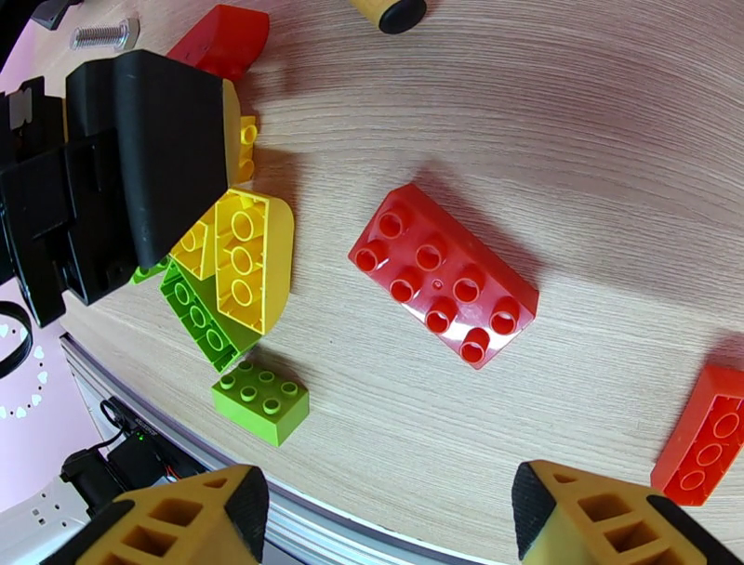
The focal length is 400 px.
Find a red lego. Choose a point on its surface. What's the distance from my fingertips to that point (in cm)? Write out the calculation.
Where the fingertips would meet: at (393, 486), depth ≈ 9.0 cm
Red lego: at (432, 266), depth ≈ 12.6 cm
Ahead = object depth - fingertip depth = 12.6 - 9.0 = 3.6 cm
Right of the fingertips ≈ 1.3 cm
Down from the fingertips ≈ -5.7 cm
Distance = sqrt(ahead^2 + right^2 + down^2) = sqrt(3.6^2 + 1.3^2 + (-5.7)^2) = 6.9 cm
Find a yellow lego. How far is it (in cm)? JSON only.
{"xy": [254, 222], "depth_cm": 15.4}
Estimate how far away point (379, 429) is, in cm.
19.8
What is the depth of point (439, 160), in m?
0.133
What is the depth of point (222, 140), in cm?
10.4
